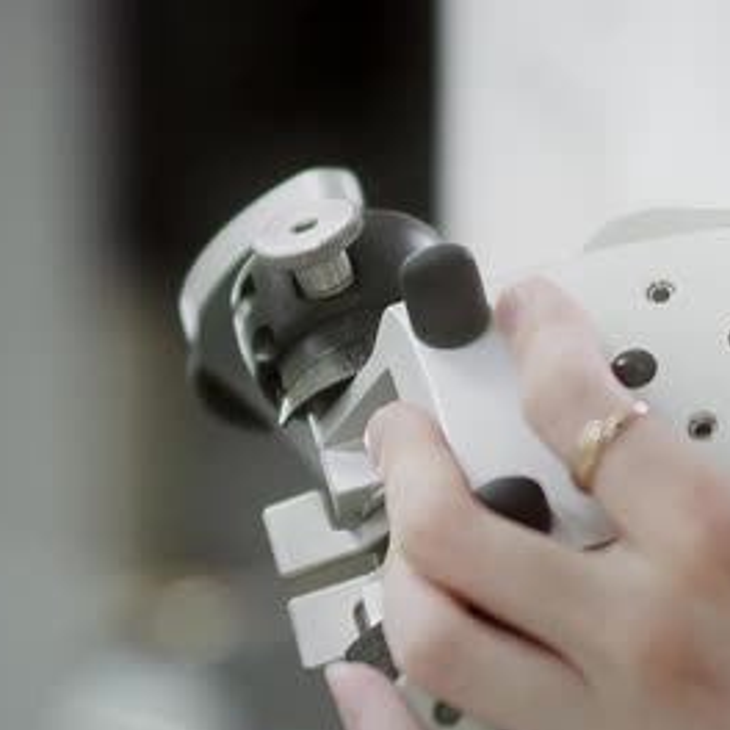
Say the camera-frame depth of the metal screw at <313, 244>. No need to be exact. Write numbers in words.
Eighteen inches.
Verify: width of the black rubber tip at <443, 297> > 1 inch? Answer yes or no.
No.
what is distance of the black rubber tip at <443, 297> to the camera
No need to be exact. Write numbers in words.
Seventeen inches.
